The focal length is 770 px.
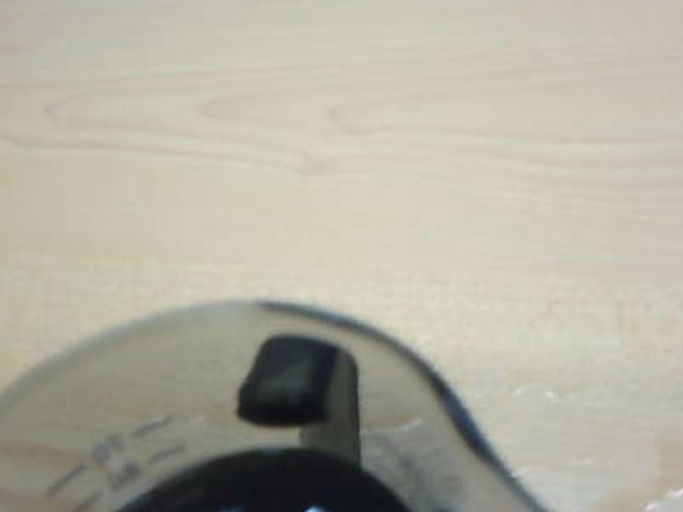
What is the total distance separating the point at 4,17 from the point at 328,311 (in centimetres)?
30.5

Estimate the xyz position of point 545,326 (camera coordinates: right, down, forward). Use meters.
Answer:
(0.044, 0.015, 0.168)

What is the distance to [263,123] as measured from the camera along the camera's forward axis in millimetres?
264

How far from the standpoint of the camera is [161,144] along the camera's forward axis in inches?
10.38

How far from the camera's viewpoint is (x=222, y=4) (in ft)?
1.193

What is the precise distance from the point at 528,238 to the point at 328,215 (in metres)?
0.054

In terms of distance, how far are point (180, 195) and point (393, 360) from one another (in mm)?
100

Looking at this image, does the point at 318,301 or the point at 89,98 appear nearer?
the point at 318,301

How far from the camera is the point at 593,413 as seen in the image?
0.484ft

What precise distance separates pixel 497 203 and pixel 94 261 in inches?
4.36

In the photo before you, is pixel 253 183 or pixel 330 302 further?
pixel 253 183

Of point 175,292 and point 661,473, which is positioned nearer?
point 661,473

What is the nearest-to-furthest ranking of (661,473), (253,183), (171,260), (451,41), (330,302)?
(661,473)
(330,302)
(171,260)
(253,183)
(451,41)

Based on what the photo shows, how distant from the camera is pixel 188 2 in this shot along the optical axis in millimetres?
373

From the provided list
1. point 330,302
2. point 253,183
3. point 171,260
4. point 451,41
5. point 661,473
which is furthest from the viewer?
point 451,41

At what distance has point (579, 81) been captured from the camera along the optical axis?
0.252 metres

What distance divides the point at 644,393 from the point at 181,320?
0.346 ft

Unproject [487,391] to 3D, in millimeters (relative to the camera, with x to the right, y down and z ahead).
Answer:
(29, 27, 156)

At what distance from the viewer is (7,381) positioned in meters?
0.181

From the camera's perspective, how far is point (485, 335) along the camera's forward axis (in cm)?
16.9

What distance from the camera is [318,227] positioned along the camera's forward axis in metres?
0.211

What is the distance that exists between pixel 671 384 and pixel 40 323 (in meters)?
0.148

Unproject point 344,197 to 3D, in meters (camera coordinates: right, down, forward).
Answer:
(0.001, -0.017, 0.221)
